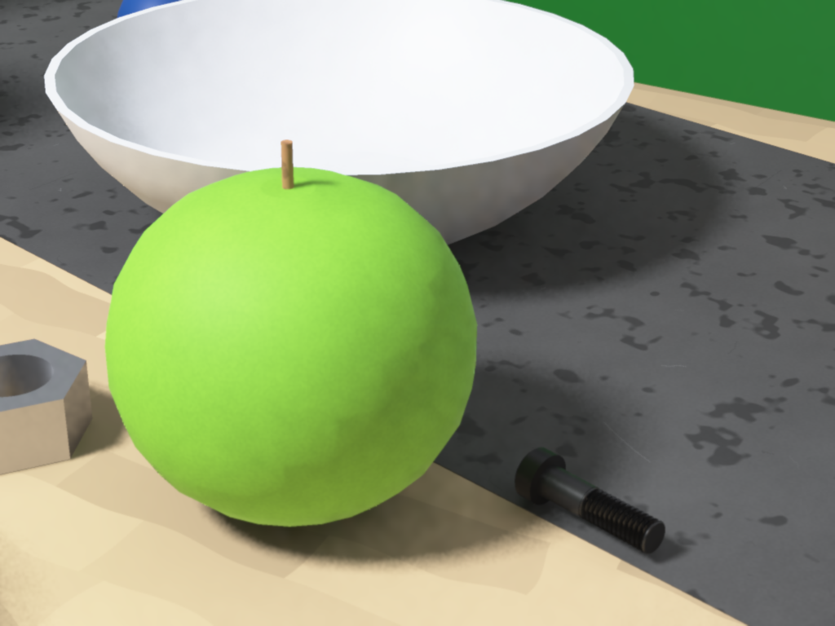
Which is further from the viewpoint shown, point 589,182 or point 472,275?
point 589,182

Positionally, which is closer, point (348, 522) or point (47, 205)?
point (348, 522)

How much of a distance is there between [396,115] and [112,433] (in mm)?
207

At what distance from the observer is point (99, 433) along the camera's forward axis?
37.2cm

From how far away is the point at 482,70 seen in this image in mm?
535

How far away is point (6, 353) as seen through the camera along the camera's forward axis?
1.220 ft

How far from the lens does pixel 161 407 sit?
0.998 feet

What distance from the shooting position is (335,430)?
0.299m

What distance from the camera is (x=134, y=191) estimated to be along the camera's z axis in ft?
1.431

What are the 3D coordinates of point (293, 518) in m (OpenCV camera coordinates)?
(-0.026, 0.043, 0.316)

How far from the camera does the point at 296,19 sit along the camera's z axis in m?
0.549

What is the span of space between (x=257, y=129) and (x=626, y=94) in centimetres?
14.3

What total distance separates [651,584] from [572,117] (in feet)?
0.693

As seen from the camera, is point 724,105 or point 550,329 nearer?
point 550,329

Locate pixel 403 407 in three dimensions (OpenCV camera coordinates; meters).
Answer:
(-0.003, 0.019, 0.305)

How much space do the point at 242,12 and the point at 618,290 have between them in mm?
187

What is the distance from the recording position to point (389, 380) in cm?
30.1

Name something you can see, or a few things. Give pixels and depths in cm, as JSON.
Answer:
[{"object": "bolt", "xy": [585, 500], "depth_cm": 33.3}]
